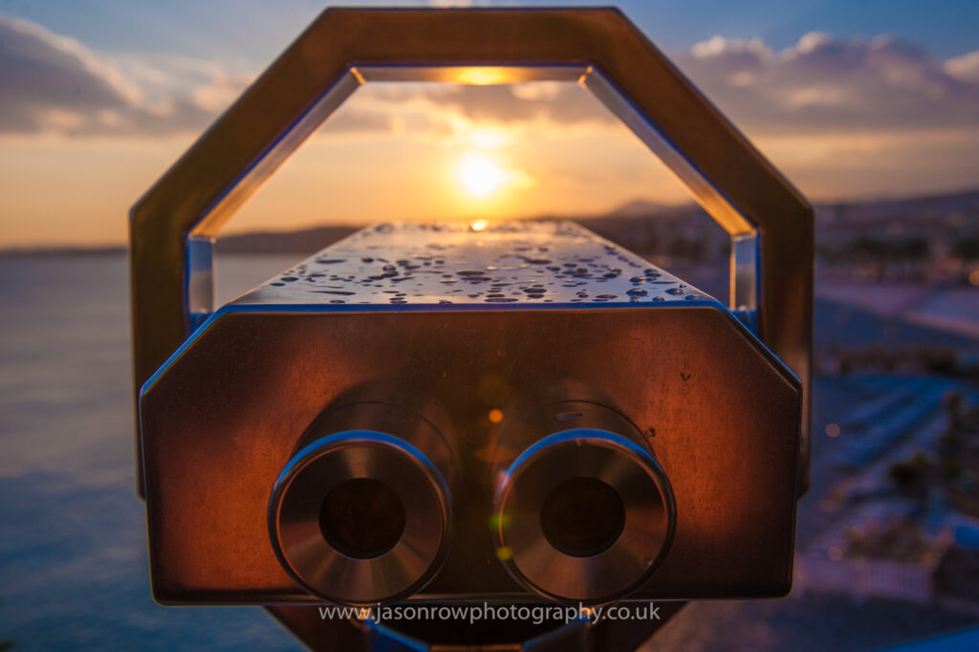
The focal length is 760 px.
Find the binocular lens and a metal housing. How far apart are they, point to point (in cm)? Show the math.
Binocular lens: pixel (362, 510), depth ≈ 21.0 cm
Metal housing: pixel (458, 374), depth ≈ 22.8 cm
Offset across the image ≈ 4.4 cm
Depth offset = 22.8 - 21.0 = 1.8 cm
Straight-line distance = √(offset across the image² + depth offset²) = √(4.4² + 1.8²) = 4.8 cm
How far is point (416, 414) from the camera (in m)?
0.225
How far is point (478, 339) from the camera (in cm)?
22.8
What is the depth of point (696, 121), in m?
0.279
